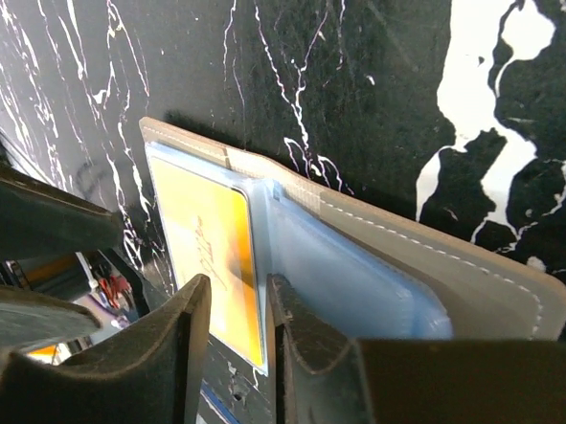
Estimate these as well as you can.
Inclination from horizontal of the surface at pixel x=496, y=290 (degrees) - 8°
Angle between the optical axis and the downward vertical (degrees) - 54°
